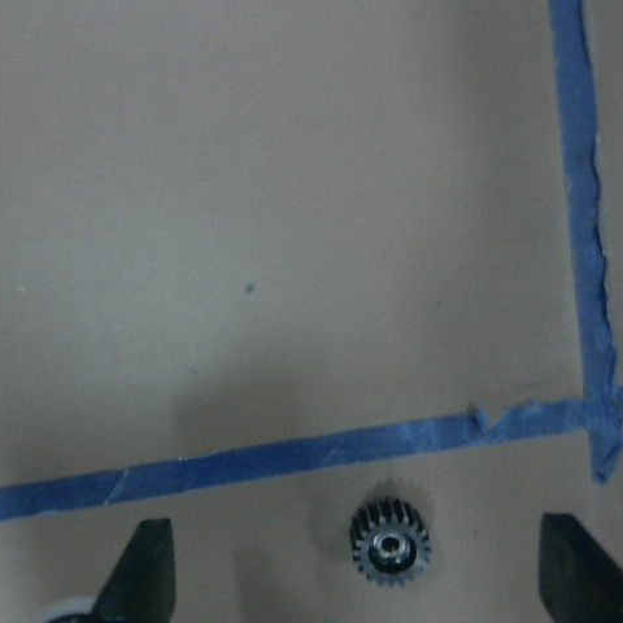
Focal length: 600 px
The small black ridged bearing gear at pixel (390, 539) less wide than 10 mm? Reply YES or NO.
NO
